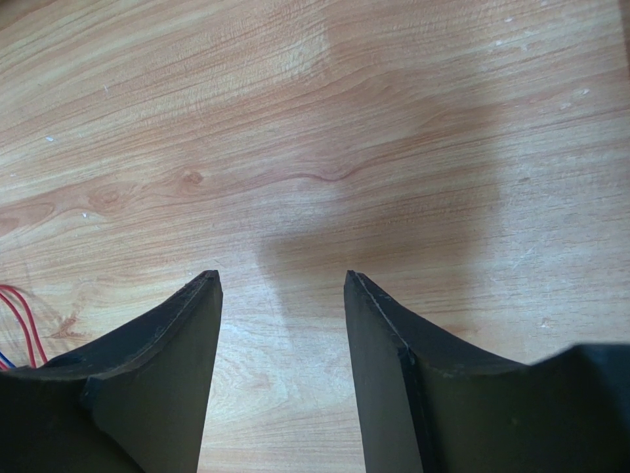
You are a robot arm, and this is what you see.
> What's the camera depth reading for the surface at (398, 90), in centimetres?
14.5 cm.
> How far apart are the surface at (398, 90) and the surface at (350, 181) in real space, point to point, in centimetres?
3.5 cm.
> Need to know the nearer one: the surface at (451, 169) or the surface at (29, 362).
The surface at (451, 169).
> In this picture, how far from the camera is the surface at (183, 394), in centimetres?
9.6 cm.
> From this vantage point, how far off is the surface at (350, 181), in centimetres?
15.4 cm.
> For this image, determine the depth of the surface at (508, 119). In centimetres, please.
13.6 cm.
> From where this photo was taken, how far away is the surface at (380, 401), in centimetres?
9.4 cm.
